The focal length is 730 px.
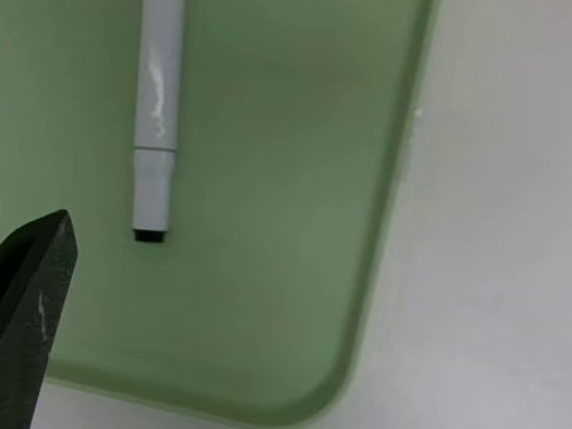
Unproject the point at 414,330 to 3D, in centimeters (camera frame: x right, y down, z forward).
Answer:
(5.3, 4.8, 29.7)

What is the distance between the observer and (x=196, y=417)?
30.3cm

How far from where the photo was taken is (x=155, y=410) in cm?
30.4

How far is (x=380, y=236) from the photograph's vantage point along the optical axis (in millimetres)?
296

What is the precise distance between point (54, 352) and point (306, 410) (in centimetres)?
10.9

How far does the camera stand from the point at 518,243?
0.967ft

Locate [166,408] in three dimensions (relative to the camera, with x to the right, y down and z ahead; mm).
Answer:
(-50, 82, 303)

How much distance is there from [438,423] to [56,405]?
16.2 cm

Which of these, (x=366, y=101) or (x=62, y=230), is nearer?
(x=62, y=230)

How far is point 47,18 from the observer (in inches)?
11.97

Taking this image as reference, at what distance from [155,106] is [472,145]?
127mm

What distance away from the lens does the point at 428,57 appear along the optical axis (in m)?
0.295

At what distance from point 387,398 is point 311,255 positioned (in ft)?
0.220

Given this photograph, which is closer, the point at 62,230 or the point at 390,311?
the point at 62,230

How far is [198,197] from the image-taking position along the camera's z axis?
30.1 cm

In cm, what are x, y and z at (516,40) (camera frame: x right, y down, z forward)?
(9.2, -6.9, 29.5)

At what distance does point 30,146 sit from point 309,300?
0.132m

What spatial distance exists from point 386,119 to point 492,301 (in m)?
0.086

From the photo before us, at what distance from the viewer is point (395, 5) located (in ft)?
0.971

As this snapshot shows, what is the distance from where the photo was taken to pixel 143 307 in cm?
30.3
